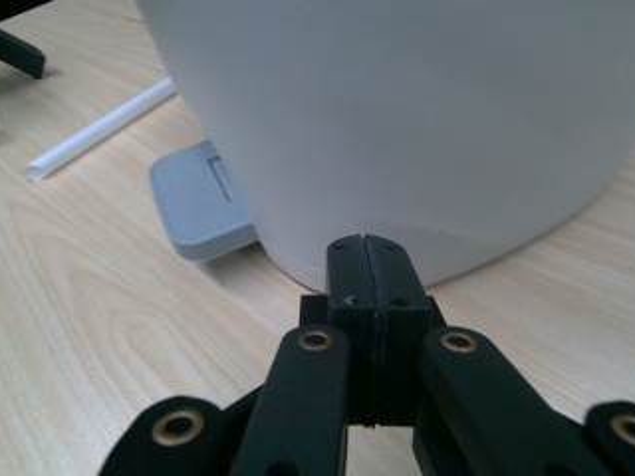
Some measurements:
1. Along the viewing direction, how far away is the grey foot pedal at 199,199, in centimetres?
17.9 cm
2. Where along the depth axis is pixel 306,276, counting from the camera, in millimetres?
171 mm
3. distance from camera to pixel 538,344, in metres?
0.148 m
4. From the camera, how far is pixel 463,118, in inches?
5.0 in
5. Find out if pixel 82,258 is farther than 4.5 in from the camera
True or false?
true
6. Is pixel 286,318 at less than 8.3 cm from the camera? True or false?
false
